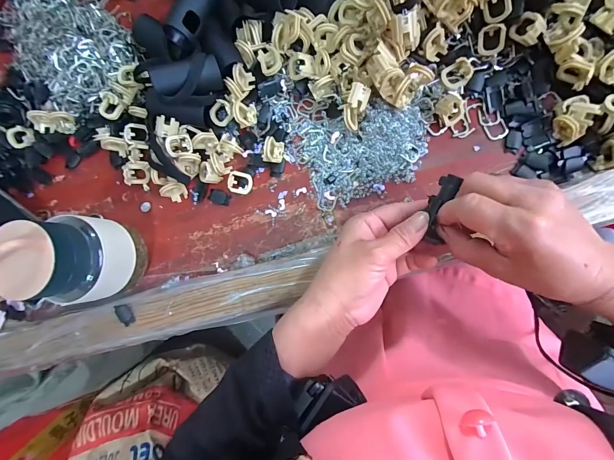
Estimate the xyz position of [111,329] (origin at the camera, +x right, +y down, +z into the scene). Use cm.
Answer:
(-19.7, 10.0, 32.3)

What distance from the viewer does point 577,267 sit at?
190 millimetres

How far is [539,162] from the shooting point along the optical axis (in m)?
0.292

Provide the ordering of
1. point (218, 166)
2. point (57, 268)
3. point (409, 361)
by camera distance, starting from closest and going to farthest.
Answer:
point (57, 268) → point (409, 361) → point (218, 166)

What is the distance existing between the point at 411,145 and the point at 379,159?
0.105ft

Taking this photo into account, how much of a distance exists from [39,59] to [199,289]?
0.311 meters

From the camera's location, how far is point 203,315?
316 millimetres

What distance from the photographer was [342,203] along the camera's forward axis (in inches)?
12.45

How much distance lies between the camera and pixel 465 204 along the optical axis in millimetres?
208

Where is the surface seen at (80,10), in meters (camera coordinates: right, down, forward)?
(-0.248, -0.241, 0.351)

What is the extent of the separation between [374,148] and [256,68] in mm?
147

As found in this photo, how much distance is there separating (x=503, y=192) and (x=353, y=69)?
6.98 inches

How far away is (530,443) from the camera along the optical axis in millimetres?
143

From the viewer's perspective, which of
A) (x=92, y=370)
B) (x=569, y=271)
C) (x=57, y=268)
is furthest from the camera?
(x=92, y=370)

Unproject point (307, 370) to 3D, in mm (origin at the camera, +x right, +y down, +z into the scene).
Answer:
(0, 106, 241)

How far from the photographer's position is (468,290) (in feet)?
1.269

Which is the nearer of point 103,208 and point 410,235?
point 410,235

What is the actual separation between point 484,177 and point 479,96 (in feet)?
0.450

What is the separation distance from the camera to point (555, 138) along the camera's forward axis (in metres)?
0.289

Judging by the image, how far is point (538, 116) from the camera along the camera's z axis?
29.4 cm

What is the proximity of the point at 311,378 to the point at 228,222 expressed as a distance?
0.174 metres

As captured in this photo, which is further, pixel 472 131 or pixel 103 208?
pixel 103 208

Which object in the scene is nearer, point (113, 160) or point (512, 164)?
point (512, 164)
